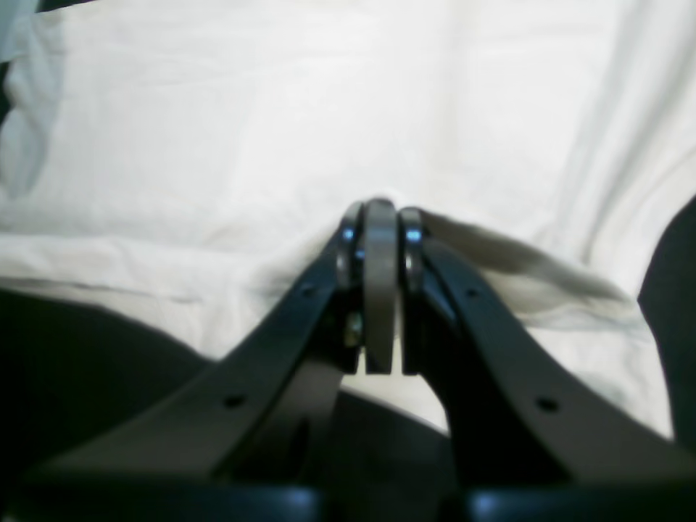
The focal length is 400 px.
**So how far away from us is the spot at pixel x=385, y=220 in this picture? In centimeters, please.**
About 10.4 centimeters

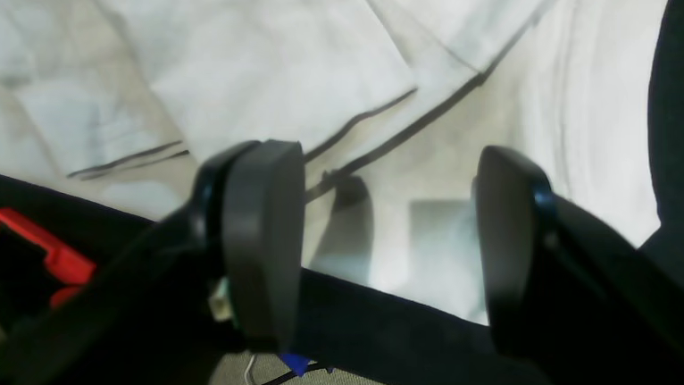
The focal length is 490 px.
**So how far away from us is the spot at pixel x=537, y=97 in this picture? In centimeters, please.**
About 16.6 centimeters

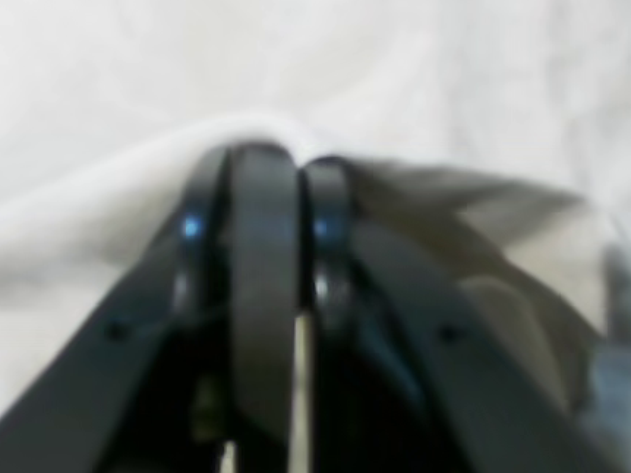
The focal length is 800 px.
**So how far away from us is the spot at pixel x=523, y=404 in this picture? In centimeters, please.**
About 7.5 centimeters

